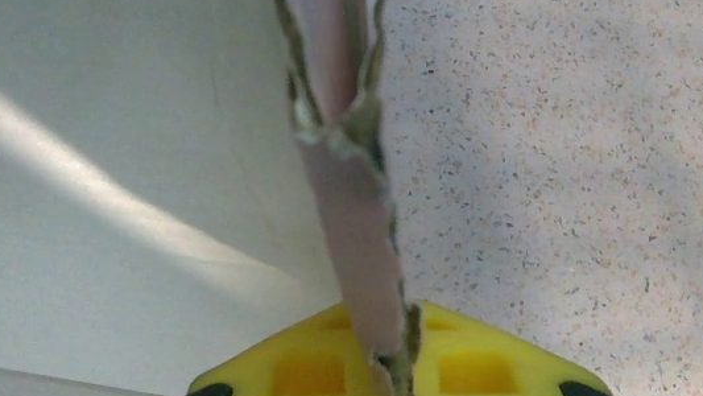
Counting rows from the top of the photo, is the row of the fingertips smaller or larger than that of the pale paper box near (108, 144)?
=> Larger.
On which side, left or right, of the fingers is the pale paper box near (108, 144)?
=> Left.
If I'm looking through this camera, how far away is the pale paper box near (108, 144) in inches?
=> ~8.2 inches.
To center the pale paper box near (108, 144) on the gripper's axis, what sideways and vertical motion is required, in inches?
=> Left 4.5 inches, down 0.9 inches.
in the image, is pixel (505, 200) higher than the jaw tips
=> Yes.
